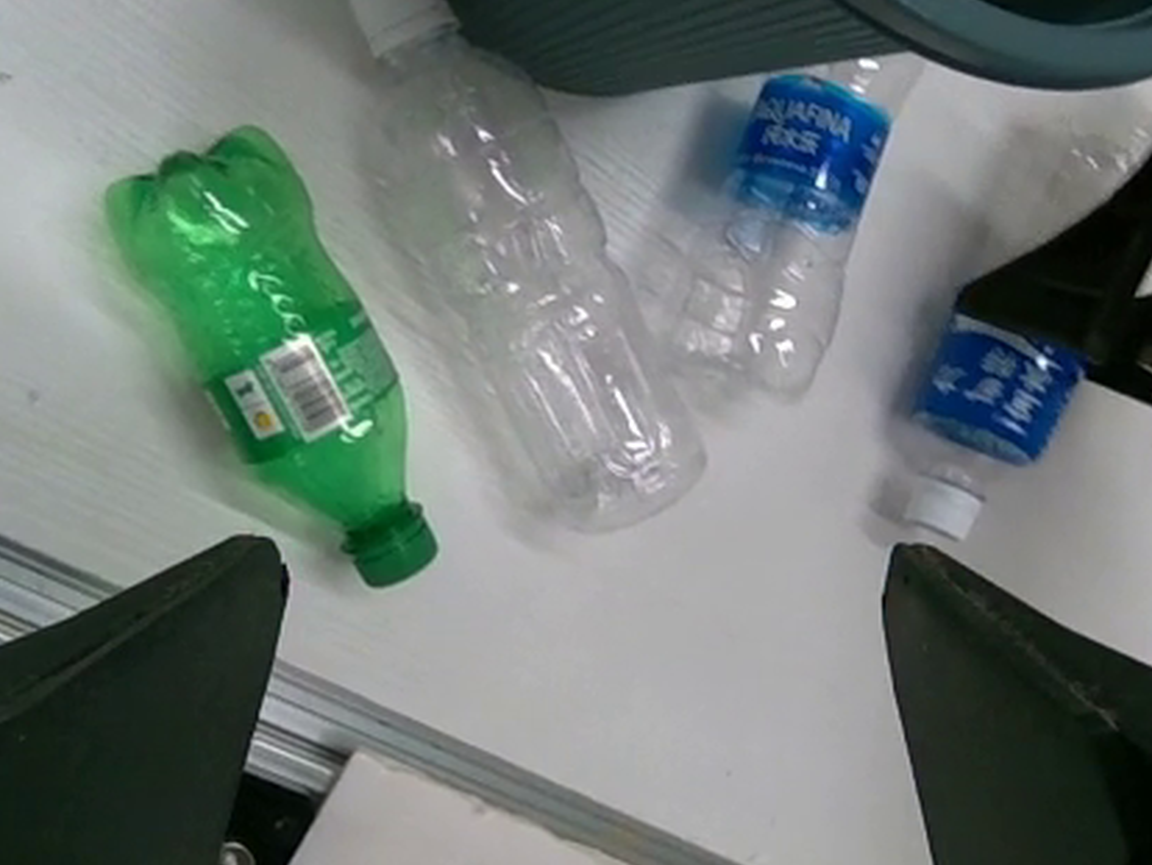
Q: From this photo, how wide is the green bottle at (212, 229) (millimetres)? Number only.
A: 55
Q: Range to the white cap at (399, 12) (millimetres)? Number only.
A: 372
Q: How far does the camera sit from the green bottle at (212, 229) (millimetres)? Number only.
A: 339
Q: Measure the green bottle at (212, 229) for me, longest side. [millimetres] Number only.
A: 159
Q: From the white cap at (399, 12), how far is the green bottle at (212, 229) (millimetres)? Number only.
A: 101
